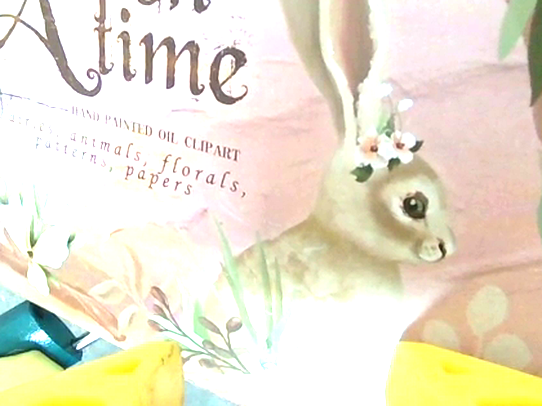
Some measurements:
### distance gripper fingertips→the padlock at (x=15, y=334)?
9.2 cm

